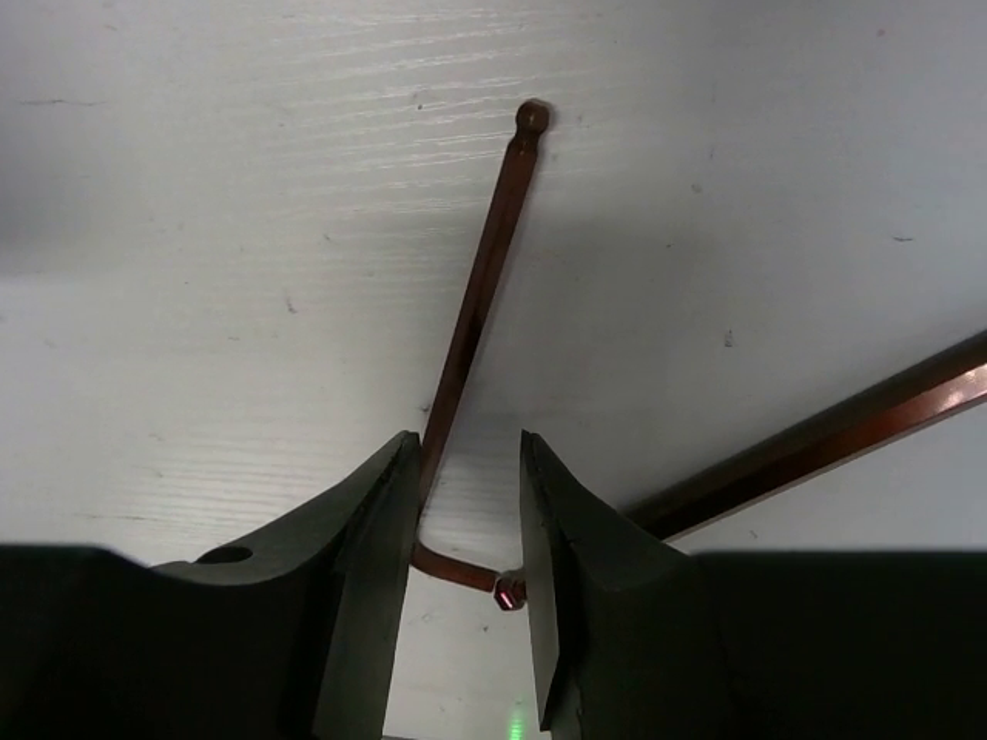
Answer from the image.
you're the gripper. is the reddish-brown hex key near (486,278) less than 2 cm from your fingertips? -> No
